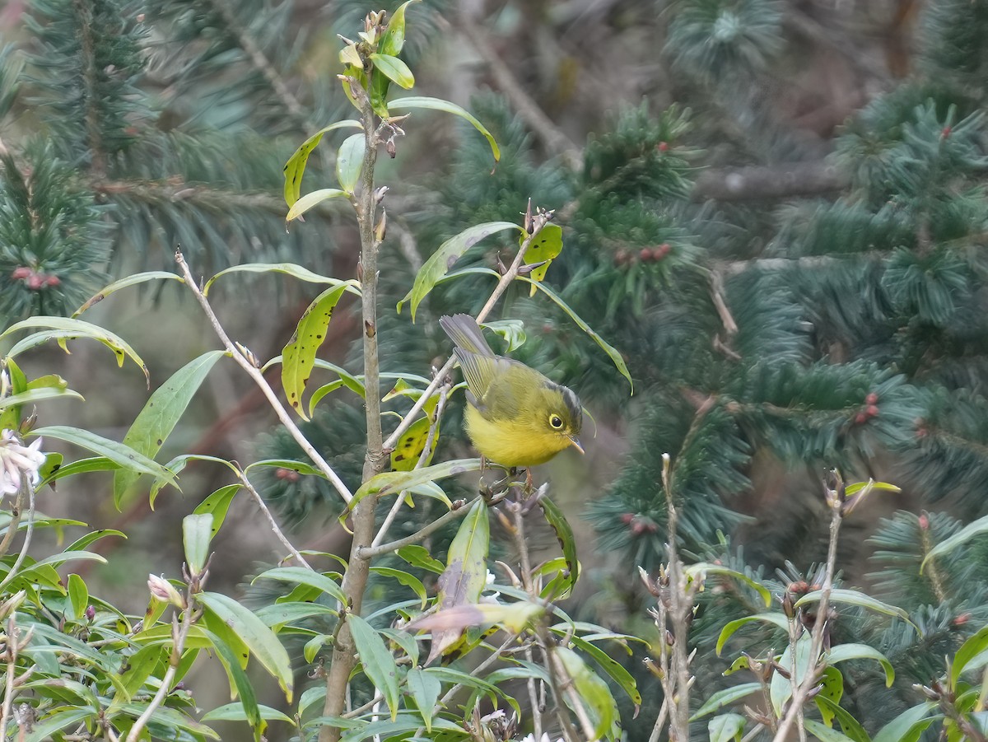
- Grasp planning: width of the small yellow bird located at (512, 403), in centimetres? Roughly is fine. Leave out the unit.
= 5
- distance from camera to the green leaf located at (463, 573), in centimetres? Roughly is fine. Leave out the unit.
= 62
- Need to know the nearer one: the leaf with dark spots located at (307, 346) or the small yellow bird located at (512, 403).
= leaf with dark spots
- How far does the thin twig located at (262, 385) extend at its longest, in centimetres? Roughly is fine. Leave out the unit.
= 14
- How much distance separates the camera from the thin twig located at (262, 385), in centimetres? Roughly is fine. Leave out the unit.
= 67
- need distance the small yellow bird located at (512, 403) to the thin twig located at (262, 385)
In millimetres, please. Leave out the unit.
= 202
